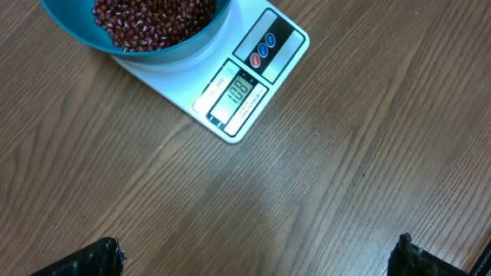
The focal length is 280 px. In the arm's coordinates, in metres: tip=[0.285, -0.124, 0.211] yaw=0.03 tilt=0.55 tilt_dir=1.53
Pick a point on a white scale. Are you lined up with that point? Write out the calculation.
White scale: at (220, 84)
Spot straight below the gripper: (250, 203)
Offset right in the image ≈ -0.034 m
Offset up in the image ≈ 0.127 m
Image right, in the arm's axes = (cos(yaw), sin(yaw)) = (cos(0.03), sin(0.03)) = (1.000, 0.030)
Image up, in the arm's axes = (-sin(yaw), cos(yaw)) = (-0.030, 1.000)
Move = offset right * image right + offset up * image up = -0.034 * (1.000, 0.030) + 0.127 * (-0.030, 1.000) = (-0.038, 0.126) m
Goal = tip + move = (0.285, -0.124) + (-0.038, 0.126) = (0.247, 0.002) m
Length of the move = sqrt((-0.038)^2 + 0.126^2) = 0.132 m
Lined up (within 0.02 m)? 0.132 >= 0.02, so no
